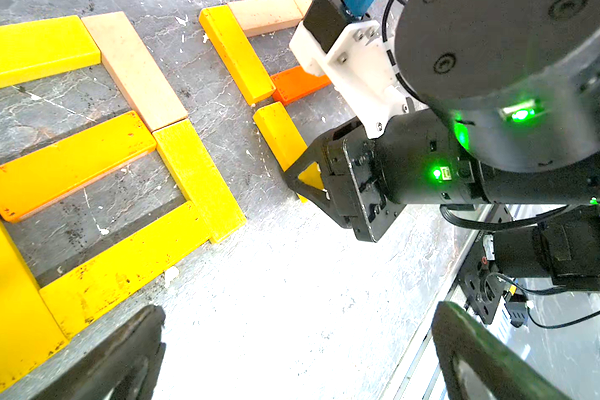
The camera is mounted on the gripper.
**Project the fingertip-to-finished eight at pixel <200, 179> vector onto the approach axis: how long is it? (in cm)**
12.1

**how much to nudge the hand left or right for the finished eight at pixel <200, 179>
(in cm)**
left by 7.4

